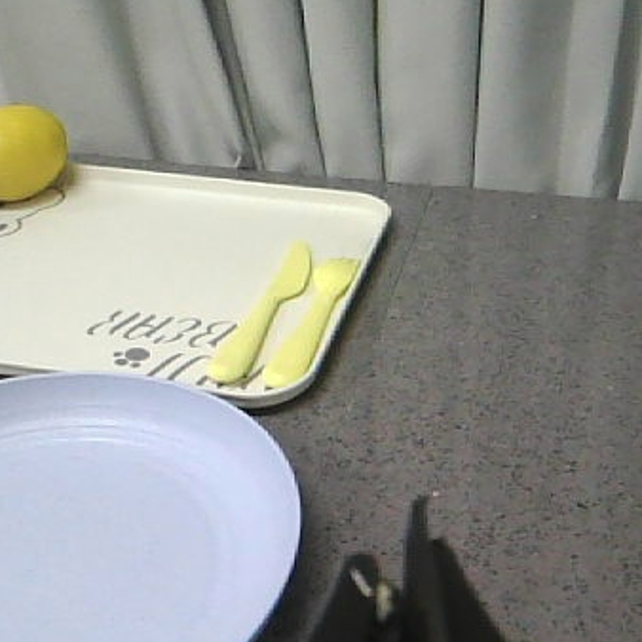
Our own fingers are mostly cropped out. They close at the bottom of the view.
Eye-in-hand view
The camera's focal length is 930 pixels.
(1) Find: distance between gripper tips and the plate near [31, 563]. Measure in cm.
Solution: ~32.4 centimeters
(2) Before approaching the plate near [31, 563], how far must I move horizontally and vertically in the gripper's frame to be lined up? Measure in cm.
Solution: left 15.3 centimeters, down 14.7 centimeters
